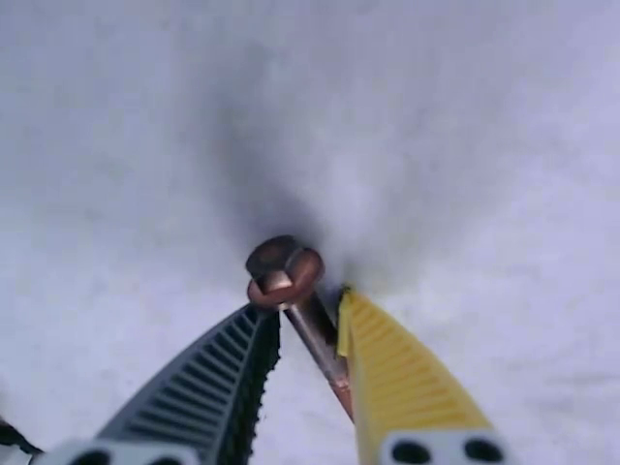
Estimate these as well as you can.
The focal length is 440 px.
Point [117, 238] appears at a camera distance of 12.5 cm.
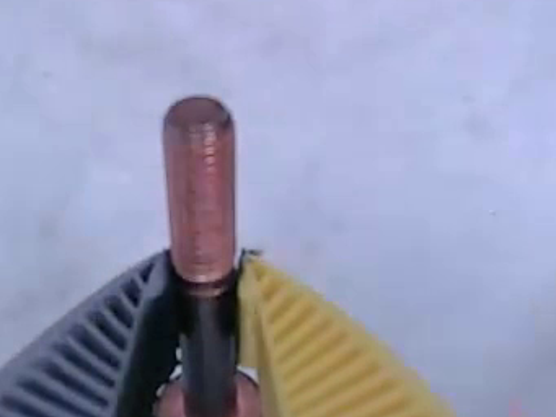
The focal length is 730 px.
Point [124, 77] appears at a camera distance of 16.9 cm.
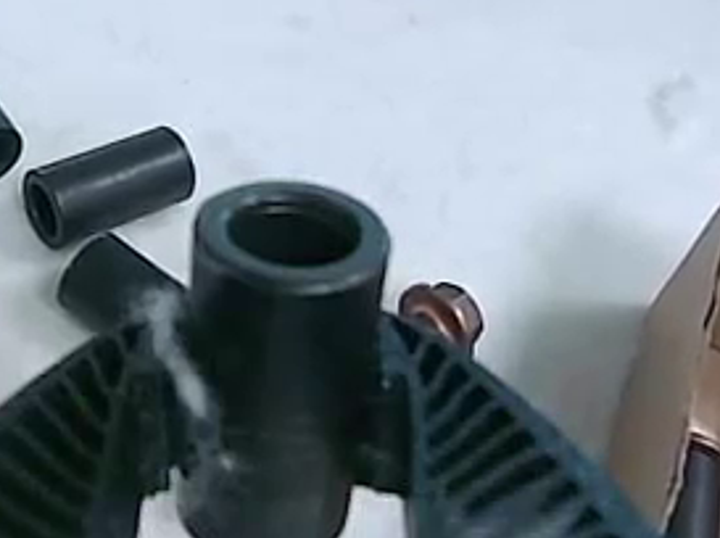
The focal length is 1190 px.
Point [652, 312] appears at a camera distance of 28.8 cm.
